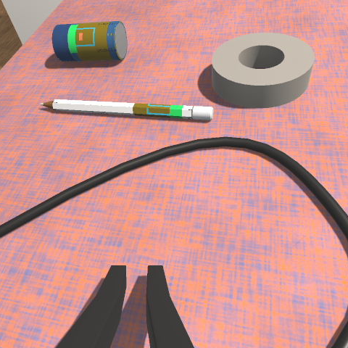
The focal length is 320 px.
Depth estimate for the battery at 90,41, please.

About 0.279 meters.

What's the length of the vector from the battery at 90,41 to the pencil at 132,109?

It's about 0.090 meters.

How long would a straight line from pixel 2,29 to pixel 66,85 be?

Just about 2.238 meters.

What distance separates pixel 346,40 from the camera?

I'd estimate 0.278 meters.

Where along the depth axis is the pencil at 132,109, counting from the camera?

Approximately 0.238 meters.

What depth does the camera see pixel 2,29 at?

Approximately 2.058 meters.

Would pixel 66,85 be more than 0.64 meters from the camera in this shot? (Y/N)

N

